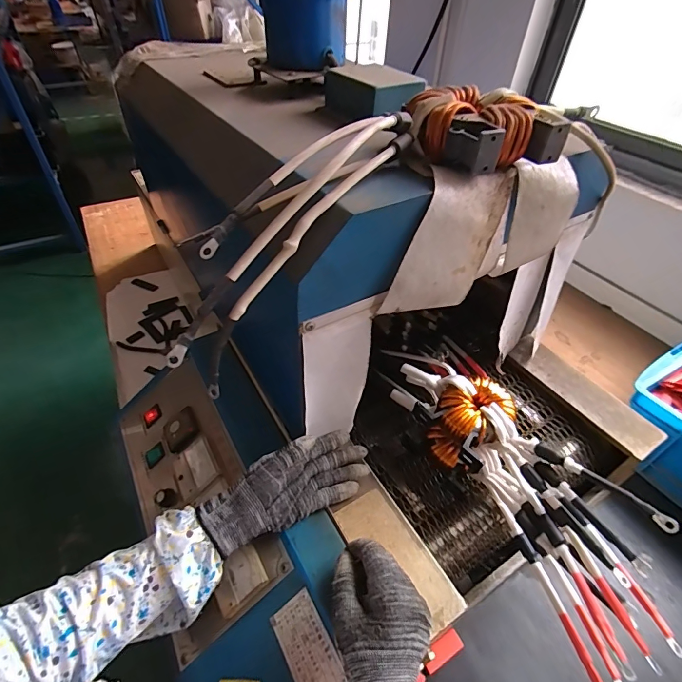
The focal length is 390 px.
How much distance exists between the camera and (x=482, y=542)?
474mm

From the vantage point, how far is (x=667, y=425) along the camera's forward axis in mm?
653

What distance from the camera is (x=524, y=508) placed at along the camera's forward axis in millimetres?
444

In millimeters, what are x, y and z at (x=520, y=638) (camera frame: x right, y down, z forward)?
(254, 419, 561)

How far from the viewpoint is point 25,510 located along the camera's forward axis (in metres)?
1.311

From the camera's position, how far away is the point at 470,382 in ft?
1.614

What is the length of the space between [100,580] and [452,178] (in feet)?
1.551

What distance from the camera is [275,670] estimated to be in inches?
15.03

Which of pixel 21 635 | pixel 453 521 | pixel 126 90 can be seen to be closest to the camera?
pixel 21 635

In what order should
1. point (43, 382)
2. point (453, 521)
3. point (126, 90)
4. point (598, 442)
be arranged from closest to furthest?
point (453, 521) < point (598, 442) < point (126, 90) < point (43, 382)

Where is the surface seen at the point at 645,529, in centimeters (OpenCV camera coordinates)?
(51.2, 31.6, 66.5)

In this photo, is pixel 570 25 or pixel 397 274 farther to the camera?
pixel 570 25

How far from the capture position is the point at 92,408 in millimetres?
1586

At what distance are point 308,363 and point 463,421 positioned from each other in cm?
20.3

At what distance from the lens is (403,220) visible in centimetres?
32.7

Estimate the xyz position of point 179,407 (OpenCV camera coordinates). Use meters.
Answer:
(-0.236, 0.097, 0.574)

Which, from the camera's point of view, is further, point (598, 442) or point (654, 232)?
point (654, 232)

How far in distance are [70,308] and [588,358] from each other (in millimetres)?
2085

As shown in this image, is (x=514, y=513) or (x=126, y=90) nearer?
(x=514, y=513)

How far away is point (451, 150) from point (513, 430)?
1.015ft

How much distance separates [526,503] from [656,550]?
0.394 metres

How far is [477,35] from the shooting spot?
1196 millimetres

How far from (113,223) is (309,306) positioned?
4.147 feet
